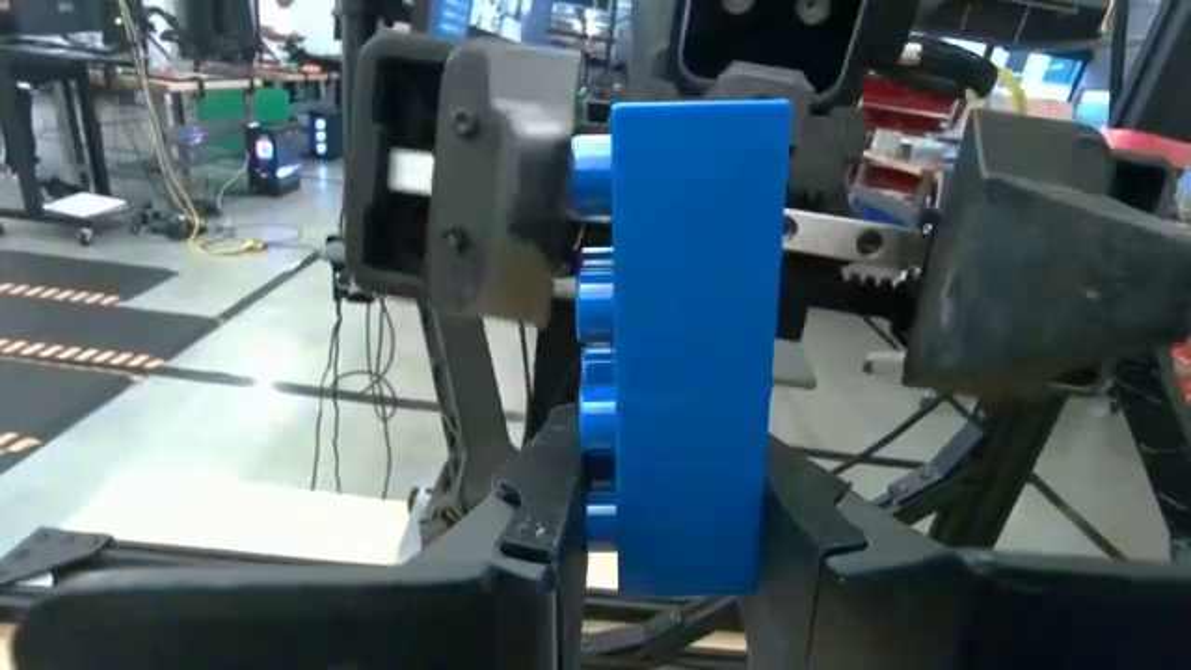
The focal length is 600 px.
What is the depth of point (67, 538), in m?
0.506
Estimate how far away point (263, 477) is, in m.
1.852
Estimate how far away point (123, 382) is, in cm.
218.5
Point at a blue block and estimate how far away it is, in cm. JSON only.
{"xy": [700, 151], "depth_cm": 6.9}
